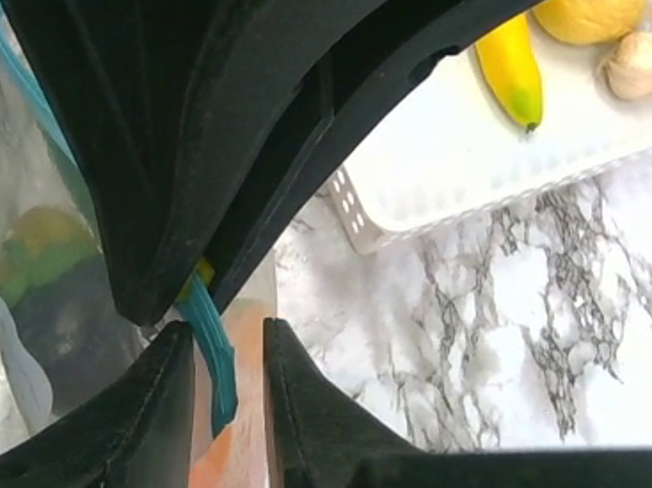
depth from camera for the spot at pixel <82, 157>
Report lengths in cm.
13.1
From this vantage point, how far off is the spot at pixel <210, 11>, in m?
0.097
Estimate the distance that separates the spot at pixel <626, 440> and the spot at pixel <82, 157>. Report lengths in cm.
43.2
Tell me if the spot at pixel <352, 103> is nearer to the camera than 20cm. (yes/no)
Yes.
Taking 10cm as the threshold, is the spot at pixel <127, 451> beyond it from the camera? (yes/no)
No.
